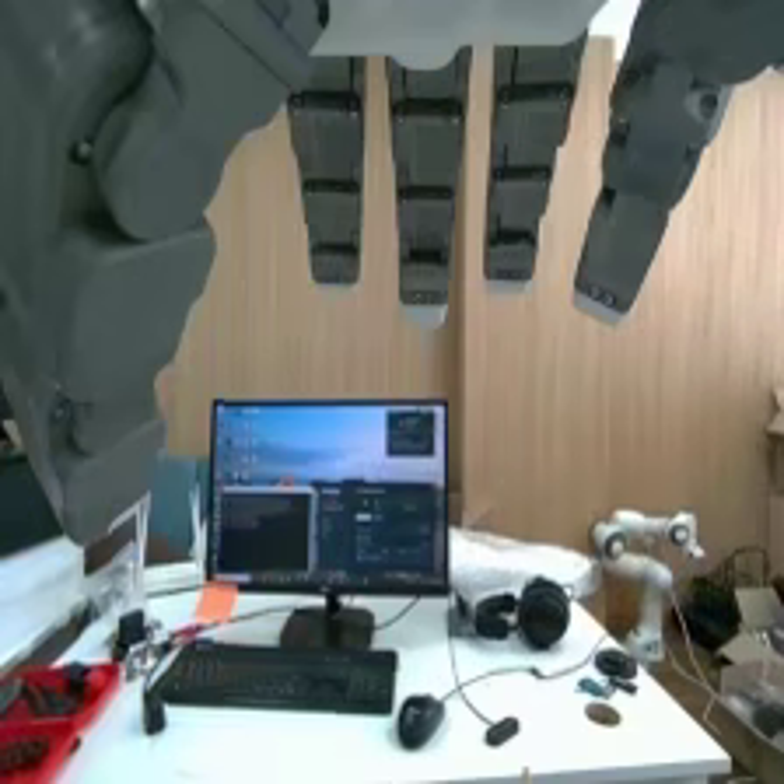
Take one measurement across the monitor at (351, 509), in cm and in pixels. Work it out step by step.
Actual size ≈ 52.7 cm
Endpoints: (211, 509), (446, 509)
Size in the image = 446 - 211 = 235 px
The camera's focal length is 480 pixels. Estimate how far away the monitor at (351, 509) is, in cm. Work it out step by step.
Distance = focal length × actual size / size in the image = 480 × 52.7 / 235 = 107.6 cm
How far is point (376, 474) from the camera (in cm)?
106.9
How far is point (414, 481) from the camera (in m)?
1.06
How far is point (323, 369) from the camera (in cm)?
277.2
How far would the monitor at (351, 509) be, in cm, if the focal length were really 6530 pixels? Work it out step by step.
Distance = focal length × actual size / size in the image = 6530 × 52.7 / 235 = 1464.4 cm
